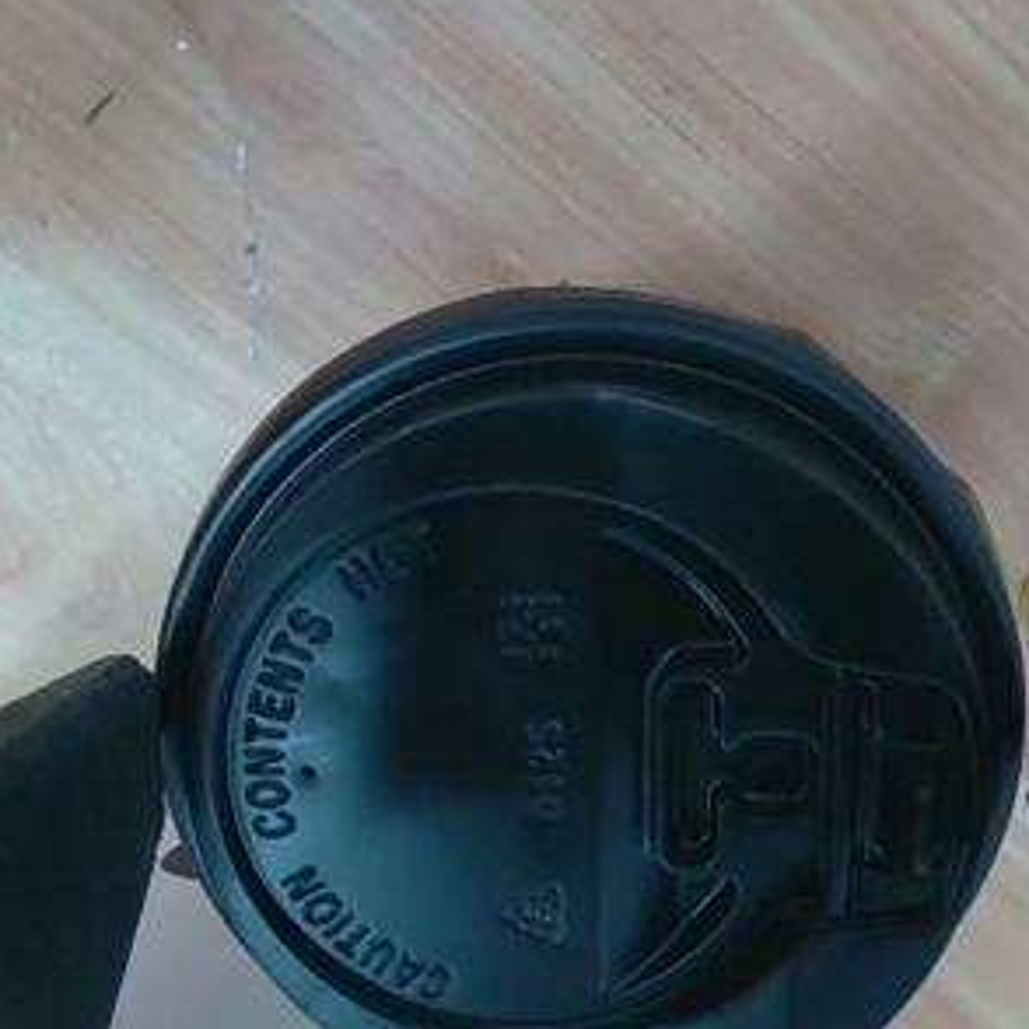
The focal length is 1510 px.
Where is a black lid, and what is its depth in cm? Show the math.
Pixel: (589, 666)
Edges: (162, 705), (1020, 705)
Size in pixels = 1020 − 162 = 858 px
True size ≈ 8.3 cm
Distance from the camera = focal length × true size / size in pixels = 1510 × 8.3 / 858 = 14.6 cm
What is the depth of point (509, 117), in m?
0.24
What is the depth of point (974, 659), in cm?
14.1
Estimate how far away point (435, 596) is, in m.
0.14
